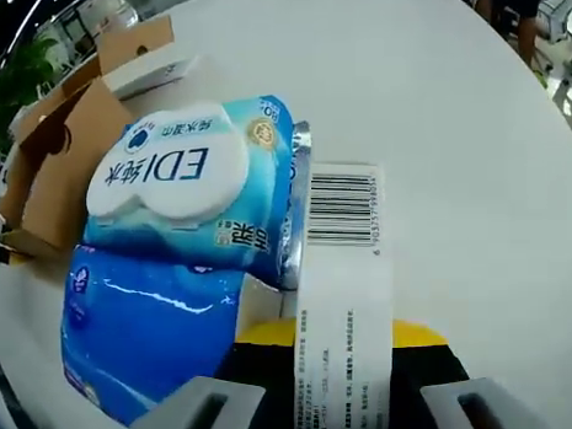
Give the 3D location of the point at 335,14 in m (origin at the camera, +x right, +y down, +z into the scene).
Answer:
(0.058, -0.287, 0.285)

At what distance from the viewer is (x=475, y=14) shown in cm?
25.0

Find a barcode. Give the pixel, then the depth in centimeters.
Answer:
[341,209], 8.7 centimeters

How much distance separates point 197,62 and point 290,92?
177mm

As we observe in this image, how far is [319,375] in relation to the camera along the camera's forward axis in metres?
0.06

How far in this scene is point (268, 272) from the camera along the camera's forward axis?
0.389 feet

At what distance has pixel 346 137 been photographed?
0.18 meters

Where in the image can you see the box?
(65,170)

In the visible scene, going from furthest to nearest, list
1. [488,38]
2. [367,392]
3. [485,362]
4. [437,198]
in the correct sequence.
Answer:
[488,38], [437,198], [485,362], [367,392]

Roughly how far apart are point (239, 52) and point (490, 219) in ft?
1.05

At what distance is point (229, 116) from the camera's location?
0.14m

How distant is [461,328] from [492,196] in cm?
9.2

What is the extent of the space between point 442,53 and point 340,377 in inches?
12.02

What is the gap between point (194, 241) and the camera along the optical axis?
0.11 m

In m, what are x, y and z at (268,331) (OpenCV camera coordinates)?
(-0.008, 0.044, 0.092)

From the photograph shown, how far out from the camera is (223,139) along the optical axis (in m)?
0.13

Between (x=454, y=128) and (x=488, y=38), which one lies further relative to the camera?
(x=488, y=38)

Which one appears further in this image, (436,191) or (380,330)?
(436,191)

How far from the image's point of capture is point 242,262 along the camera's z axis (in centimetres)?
11.1
